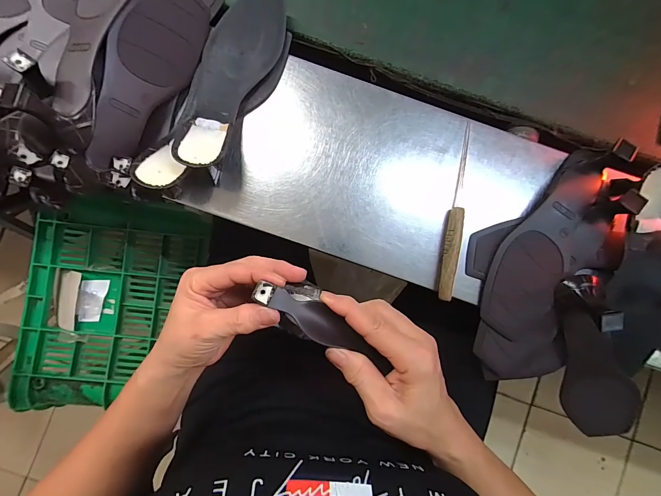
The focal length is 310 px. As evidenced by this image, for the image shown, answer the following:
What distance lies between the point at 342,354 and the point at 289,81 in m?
0.30

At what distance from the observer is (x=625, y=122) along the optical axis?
0.38m

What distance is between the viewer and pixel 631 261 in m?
0.32

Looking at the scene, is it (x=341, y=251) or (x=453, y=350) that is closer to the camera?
(x=341, y=251)

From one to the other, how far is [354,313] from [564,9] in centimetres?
46.4

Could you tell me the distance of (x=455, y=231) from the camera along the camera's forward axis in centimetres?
33.1

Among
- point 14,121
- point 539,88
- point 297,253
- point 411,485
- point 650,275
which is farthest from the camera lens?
point 297,253

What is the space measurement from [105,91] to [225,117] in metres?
0.10

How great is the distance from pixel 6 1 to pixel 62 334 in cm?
47.0

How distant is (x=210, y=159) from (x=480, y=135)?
0.960 feet

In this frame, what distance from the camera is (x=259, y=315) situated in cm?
23.4

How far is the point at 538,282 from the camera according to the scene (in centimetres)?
33.2

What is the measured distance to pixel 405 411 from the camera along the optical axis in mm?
230

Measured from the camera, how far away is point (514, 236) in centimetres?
33.9

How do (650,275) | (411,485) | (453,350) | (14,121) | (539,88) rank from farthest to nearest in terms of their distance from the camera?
1. (453,350)
2. (539,88)
3. (650,275)
4. (14,121)
5. (411,485)

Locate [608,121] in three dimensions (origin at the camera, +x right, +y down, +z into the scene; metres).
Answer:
(0.339, -0.154, 0.381)

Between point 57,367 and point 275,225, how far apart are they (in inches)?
20.20

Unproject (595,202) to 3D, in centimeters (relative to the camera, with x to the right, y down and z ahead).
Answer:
(28.8, -5.0, 33.9)

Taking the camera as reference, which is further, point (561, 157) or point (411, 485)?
point (561, 157)

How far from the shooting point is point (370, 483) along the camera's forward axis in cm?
20.8

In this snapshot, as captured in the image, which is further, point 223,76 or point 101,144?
point 223,76

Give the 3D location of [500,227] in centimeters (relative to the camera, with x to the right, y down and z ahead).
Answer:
(18.8, -2.3, 34.6)

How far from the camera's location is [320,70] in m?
0.36
